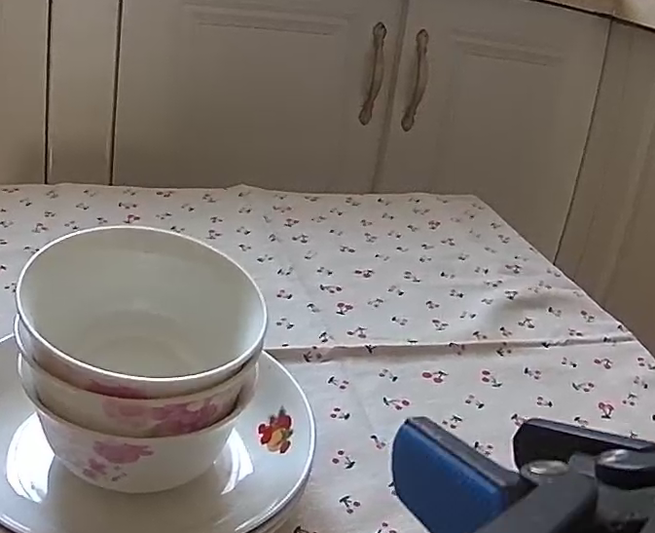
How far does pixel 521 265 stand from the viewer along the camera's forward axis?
67.9 centimetres

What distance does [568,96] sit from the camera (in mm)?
1112

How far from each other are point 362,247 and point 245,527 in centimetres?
40.2

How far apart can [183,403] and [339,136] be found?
778mm

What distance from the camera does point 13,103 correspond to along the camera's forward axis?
0.845 meters

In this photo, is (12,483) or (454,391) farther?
(454,391)

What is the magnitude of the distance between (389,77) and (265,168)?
0.715ft

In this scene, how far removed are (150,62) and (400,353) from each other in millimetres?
561

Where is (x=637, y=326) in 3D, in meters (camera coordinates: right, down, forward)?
(0.492, 0.093, 1.063)

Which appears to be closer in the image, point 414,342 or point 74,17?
point 414,342

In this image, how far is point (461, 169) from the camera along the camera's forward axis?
1104 millimetres

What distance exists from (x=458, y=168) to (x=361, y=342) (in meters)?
0.643

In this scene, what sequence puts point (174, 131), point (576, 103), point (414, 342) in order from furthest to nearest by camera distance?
point (576, 103) → point (174, 131) → point (414, 342)

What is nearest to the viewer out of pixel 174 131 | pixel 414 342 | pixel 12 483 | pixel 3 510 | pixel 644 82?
pixel 3 510

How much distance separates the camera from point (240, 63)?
3.032 ft

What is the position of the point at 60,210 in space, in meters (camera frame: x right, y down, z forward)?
(-0.242, -0.051, 0.630)

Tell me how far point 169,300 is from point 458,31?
788mm

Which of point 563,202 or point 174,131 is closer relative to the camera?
point 174,131

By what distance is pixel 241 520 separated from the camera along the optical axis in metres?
0.310

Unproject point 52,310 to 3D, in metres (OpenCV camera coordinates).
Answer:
(-0.124, 0.020, 0.313)

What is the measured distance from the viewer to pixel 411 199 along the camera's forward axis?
79.4 cm

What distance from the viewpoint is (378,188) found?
107.1 centimetres

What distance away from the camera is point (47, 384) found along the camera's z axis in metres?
0.274
